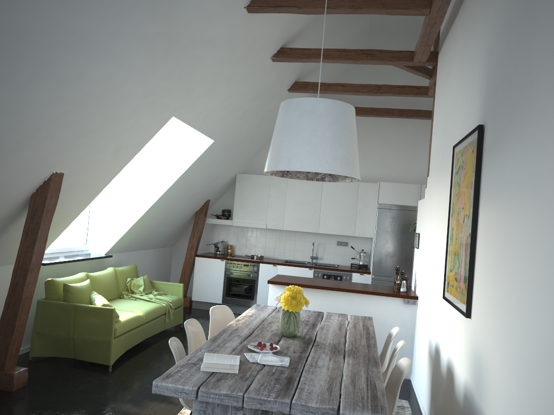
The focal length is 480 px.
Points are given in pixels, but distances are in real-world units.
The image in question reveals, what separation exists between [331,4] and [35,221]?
314cm

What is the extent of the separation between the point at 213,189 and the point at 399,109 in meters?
3.36

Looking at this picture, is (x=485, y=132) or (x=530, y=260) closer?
(x=530, y=260)

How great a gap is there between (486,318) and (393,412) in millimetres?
806

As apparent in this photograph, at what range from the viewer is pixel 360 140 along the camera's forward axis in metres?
8.45

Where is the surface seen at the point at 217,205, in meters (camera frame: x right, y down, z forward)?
(-1.09, -0.03, 8.83)

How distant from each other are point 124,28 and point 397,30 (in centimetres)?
540

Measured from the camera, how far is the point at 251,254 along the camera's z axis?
8.69 m

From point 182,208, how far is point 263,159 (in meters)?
1.95

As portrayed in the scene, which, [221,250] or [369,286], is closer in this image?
[369,286]

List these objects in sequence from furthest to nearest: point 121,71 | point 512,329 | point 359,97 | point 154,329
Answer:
1. point 359,97
2. point 154,329
3. point 121,71
4. point 512,329

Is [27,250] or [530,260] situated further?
[27,250]

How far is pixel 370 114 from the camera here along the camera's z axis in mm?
8001

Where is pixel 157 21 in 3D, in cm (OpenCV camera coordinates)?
(-89, -138, 354)

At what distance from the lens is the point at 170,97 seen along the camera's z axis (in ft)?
15.0

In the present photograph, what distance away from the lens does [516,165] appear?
2262mm

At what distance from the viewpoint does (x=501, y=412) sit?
2.20m

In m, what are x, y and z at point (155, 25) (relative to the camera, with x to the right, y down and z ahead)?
(-0.91, -1.35, 3.56)

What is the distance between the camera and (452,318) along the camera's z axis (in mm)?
3427

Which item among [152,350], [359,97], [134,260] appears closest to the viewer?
[152,350]

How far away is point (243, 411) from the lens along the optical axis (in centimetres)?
247

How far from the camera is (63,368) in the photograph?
468cm

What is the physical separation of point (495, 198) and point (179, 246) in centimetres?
705
